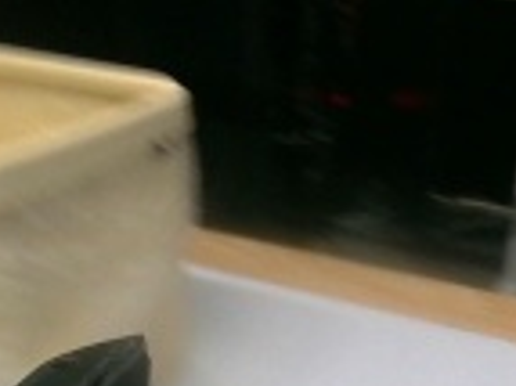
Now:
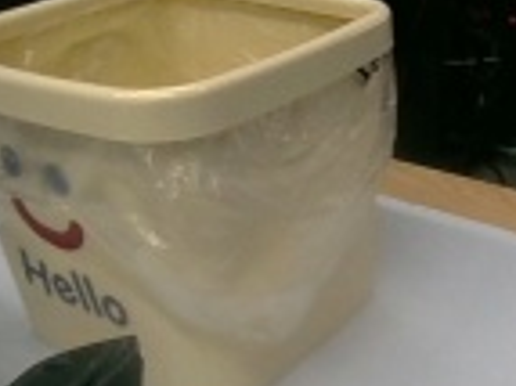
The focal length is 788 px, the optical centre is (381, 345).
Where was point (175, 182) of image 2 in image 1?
out of view
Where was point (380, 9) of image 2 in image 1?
[175, 89]
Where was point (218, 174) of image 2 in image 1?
[6, 248]
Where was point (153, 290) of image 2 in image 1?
out of view
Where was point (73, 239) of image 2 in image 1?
out of view
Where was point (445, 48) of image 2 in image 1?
[272, 126]
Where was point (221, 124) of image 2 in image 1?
[7, 198]
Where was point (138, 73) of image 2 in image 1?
out of view
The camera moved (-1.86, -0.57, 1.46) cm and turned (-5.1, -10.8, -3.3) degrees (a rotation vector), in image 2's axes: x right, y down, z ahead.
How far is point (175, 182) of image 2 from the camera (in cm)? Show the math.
Match in image 1: out of view, so can't triangulate
Depth ≈ 28.0 cm
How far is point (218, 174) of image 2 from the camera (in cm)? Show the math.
Match in image 1: (6, 248)
Lens distortion: small
Without the rotation = (6, 248) rotated by (5.1, 10.8, 3.3) degrees = (178, 168)
Parallax in x = 178 − 218 = -40 px
Pixels from centre = 178 − 381 = -203 px
Depth = (focal length × move right − pixels from centre × move ahead) / parallax = (788 × (-1.86) − (-203) × 1.46) / (-40) = (-1465.68 − (-296.38)) / (-40) = -1169.3 / (-40) = 29.2 cm
